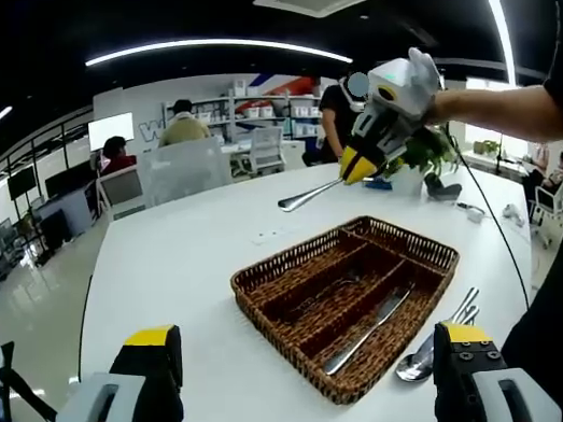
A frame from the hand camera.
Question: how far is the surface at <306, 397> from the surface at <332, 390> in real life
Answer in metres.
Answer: 0.042 m

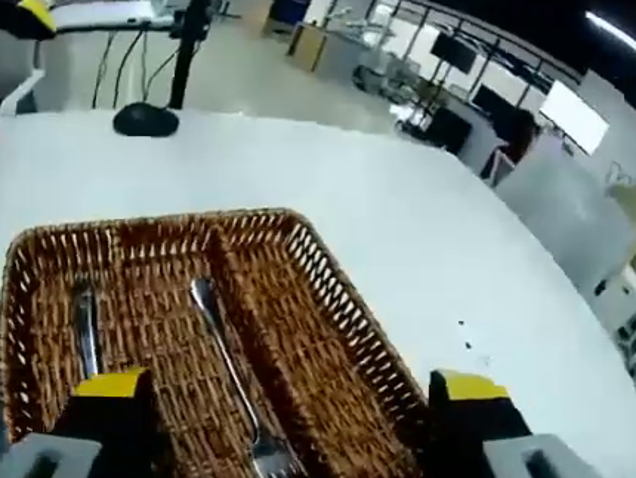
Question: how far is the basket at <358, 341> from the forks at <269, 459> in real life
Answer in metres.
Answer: 0.115 m

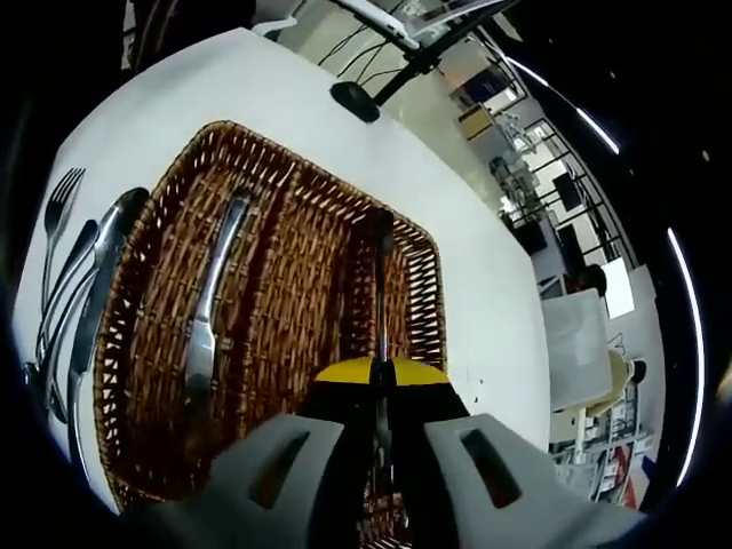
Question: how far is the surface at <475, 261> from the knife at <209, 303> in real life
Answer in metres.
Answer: 0.430 m

